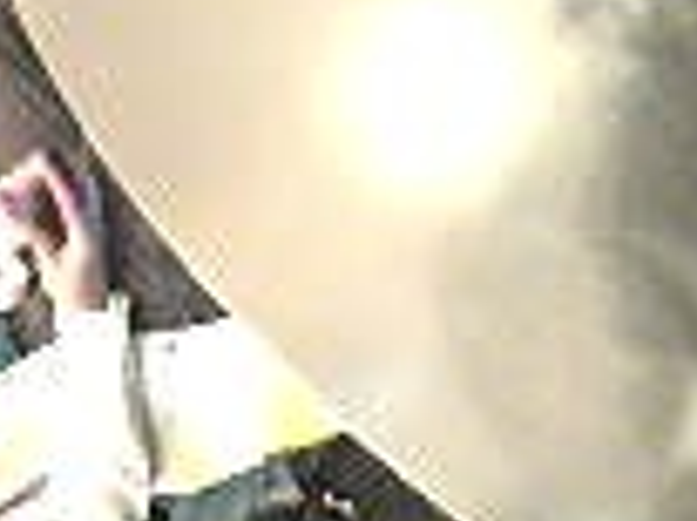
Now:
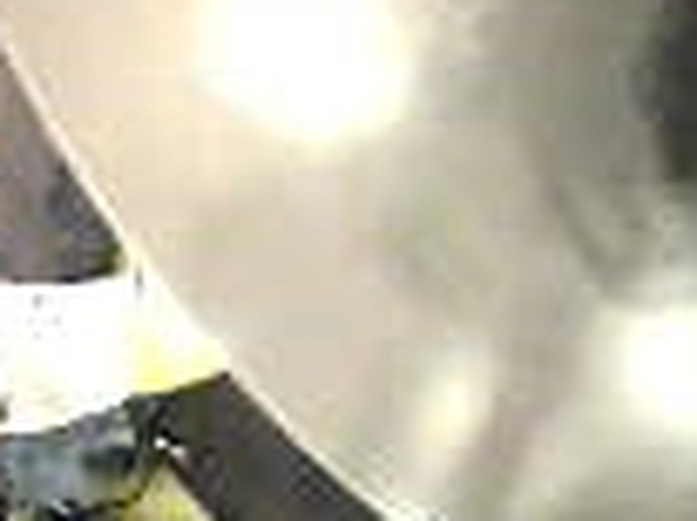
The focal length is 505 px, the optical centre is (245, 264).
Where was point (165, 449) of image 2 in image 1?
[333, 506]
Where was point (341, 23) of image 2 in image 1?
[339, 28]
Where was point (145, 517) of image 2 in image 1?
out of view
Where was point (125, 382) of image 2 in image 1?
[273, 435]
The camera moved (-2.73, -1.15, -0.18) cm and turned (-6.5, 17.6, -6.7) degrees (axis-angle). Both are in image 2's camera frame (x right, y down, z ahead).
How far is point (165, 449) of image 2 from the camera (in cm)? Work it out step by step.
Match in image 1: (333, 506)
Lens distortion: too large to triangulate
Depth ≈ 136.8 cm
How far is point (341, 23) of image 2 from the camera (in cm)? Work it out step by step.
Match in image 1: (339, 28)
Lens distortion: too large to triangulate
Depth ≈ 11.1 cm
